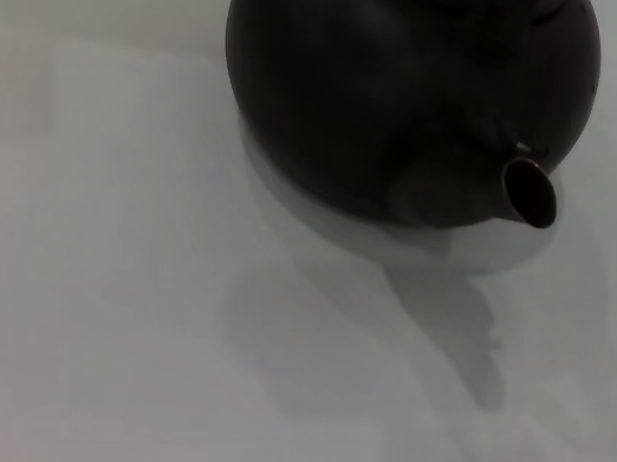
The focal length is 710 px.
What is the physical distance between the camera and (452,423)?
23.5cm

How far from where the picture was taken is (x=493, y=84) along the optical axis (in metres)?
0.215

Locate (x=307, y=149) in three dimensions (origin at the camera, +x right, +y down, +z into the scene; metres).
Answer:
(0.000, -0.027, 0.236)

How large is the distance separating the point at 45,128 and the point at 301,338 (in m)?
0.122

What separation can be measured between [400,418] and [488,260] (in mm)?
83

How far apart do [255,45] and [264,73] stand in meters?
0.011

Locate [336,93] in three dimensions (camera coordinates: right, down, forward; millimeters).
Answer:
(9, -43, 224)

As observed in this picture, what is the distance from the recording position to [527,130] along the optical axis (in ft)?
0.735

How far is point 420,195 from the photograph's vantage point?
215 millimetres

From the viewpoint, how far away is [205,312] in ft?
0.768

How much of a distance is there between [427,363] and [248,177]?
3.79 inches

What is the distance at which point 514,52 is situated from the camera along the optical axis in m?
0.216

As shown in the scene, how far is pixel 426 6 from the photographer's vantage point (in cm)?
21.2

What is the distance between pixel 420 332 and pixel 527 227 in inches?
3.12

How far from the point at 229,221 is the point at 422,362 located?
0.277ft

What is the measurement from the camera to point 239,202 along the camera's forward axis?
10.48 inches

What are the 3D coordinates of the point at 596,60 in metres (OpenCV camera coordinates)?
(0.099, -0.058, 0.252)

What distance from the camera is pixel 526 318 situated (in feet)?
0.887
